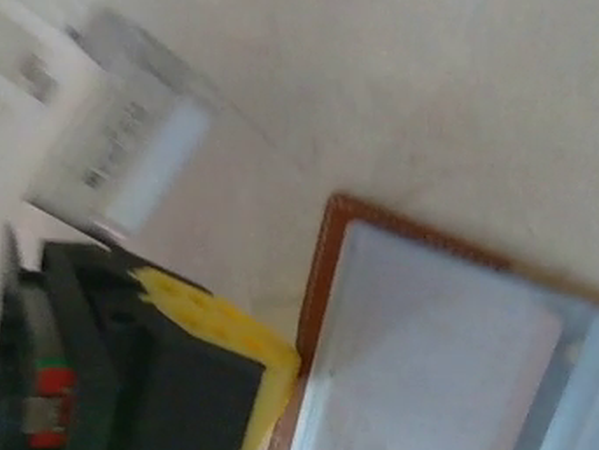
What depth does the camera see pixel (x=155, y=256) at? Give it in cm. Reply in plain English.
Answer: Somewhere near 27.3 centimeters.
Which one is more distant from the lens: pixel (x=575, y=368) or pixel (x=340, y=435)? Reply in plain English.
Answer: Probably pixel (x=340, y=435).
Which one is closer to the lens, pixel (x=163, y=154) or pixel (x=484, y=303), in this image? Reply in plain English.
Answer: It looks like pixel (x=163, y=154) is nearer.
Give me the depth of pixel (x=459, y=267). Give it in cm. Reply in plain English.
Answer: Approximately 18.1 centimeters.
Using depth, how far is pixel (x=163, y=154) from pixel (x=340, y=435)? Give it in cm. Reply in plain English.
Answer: Close to 10.4 centimeters.
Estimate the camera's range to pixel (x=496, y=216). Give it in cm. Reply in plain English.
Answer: I'd say 18.3 centimeters.
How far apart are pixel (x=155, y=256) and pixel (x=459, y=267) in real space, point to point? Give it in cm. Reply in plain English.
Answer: 13.5 centimeters or so.
